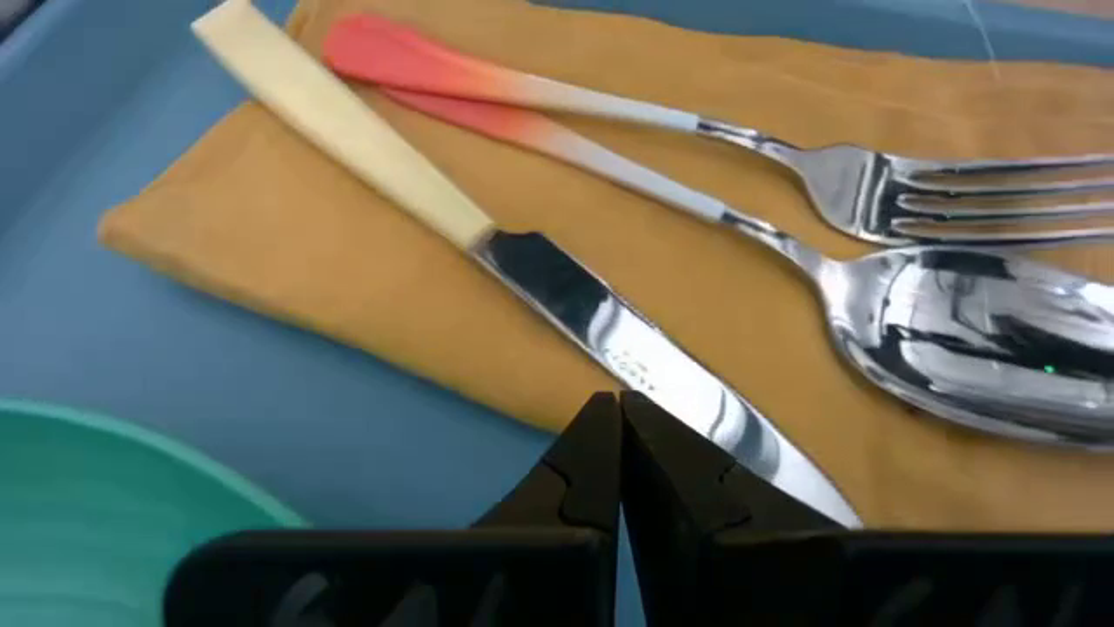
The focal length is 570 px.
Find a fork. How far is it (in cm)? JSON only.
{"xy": [888, 197], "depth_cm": 12.9}
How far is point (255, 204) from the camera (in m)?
0.136
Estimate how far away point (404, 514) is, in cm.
11.9
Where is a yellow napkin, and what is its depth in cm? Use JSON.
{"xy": [256, 223], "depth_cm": 13.4}
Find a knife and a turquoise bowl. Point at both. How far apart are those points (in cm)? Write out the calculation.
Knife: at (291, 84), depth ≈ 14.5 cm
Turquoise bowl: at (117, 497), depth ≈ 11.4 cm
Offset across the image ≈ 9.9 cm
Depth offset = 14.5 − 11.4 = 3.1 cm
Straight-line distance = √(offset across the image² + depth offset²) = √(9.9² + 3.1²) = 10.4 cm
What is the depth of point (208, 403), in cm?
13.1
